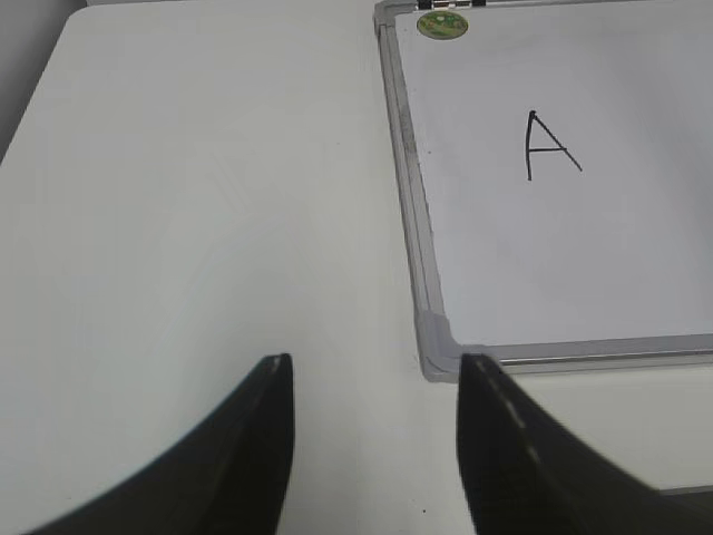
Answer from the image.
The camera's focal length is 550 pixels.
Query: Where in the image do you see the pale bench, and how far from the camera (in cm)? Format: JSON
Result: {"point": [199, 200], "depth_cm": 45.4}
